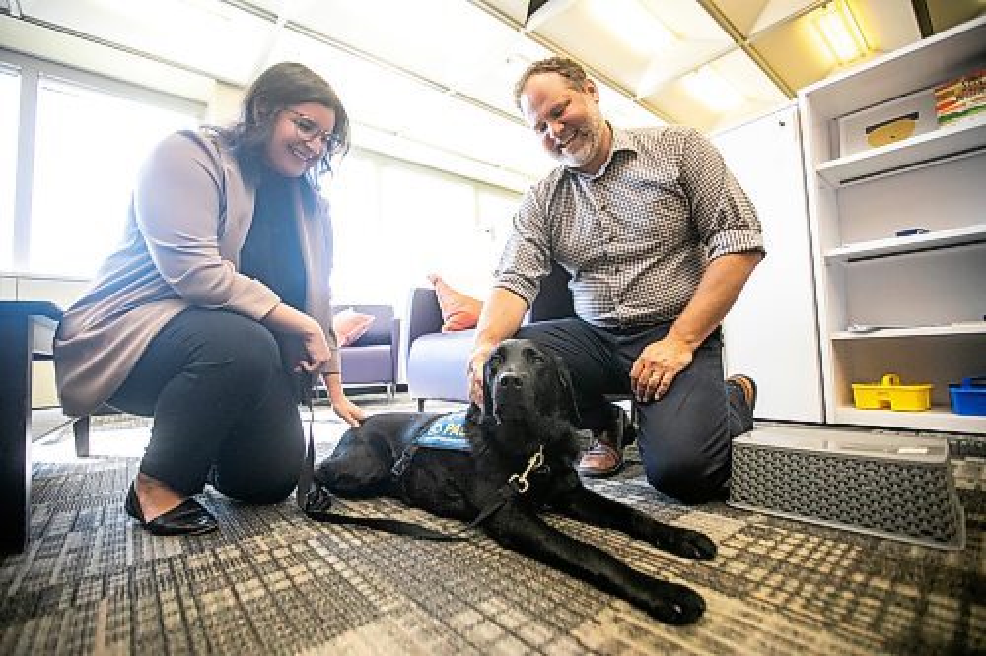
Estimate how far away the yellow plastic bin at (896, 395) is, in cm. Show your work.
Endpoints: (851, 390), (931, 394)
Actual span ≈ 36.6 cm
Apparent span = √((931 − 851)² + (394 − 390)²) = 80 px
Focal length ≈ 460 px
Distance from the camera = focal length × actual span / apparent span = 460 × 36.6 / 80 = 210.4 cm
